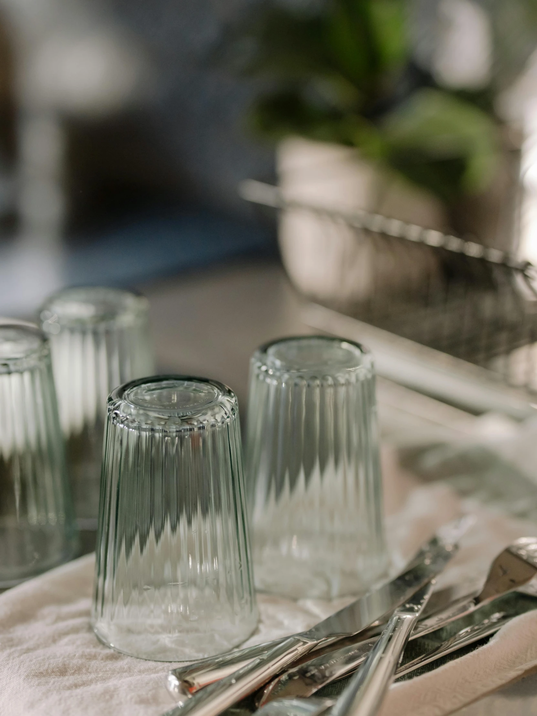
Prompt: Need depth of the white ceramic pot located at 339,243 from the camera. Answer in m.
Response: 1.032 m

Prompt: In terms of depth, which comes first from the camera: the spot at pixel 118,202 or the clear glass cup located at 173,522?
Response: the clear glass cup located at 173,522

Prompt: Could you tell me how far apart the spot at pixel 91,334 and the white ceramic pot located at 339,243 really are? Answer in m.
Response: 0.383 m

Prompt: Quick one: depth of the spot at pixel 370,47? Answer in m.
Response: 1.258 m

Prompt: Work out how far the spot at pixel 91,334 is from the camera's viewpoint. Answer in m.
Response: 0.693 m

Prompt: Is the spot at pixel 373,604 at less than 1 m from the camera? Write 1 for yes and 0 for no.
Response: 1

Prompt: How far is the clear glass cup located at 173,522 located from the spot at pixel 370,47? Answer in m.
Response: 0.814 m

